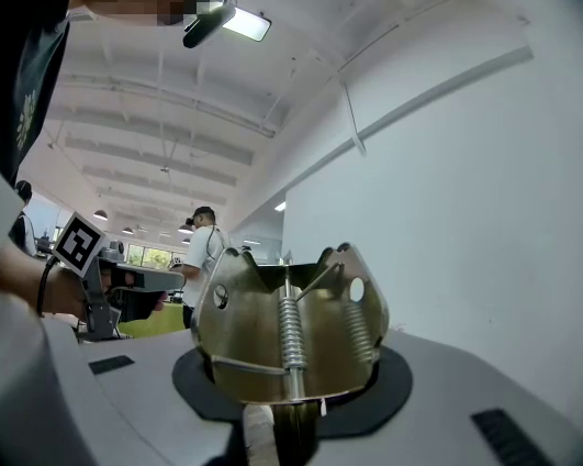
(1) Point x=334, y=312 or point x=231, y=120: which one is farther away from the camera? Use a full sentence.
Solution: Seen from the camera, of point x=334, y=312 and point x=231, y=120 the further one is point x=231, y=120.
(2) Report the depth value at the brass spring clip located at x=290, y=322. Use a full sentence.
Solution: The camera sees the brass spring clip located at x=290, y=322 at a depth of 0.09 m.
(3) Which object lies further away from the lens, point x=373, y=158 or point x=262, y=247? Use a full sentence.
Solution: Between point x=373, y=158 and point x=262, y=247, the one lying at greater depth is point x=262, y=247.
(4) Which object lies further away from the lens, point x=335, y=150 or point x=281, y=180? Use a full sentence.
Solution: Between point x=335, y=150 and point x=281, y=180, the more distant from the lens is point x=281, y=180.
(5) Please tell me the depth of point x=160, y=117 as seen from the camera. Use a full sentence.
Solution: The z-distance from the camera to point x=160, y=117 is 2.04 m.
